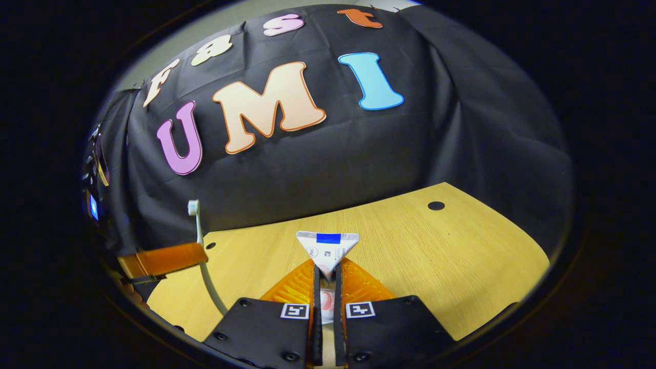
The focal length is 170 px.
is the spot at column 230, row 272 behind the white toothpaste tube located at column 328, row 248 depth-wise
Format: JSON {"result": true}
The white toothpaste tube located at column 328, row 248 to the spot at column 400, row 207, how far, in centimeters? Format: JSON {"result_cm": 40.8}
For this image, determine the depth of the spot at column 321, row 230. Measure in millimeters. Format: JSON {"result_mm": 462}
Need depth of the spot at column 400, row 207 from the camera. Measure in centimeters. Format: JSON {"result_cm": 46.5}
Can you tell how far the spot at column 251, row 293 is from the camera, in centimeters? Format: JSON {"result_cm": 26.2}
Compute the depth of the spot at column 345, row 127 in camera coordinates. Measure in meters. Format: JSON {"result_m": 0.501}
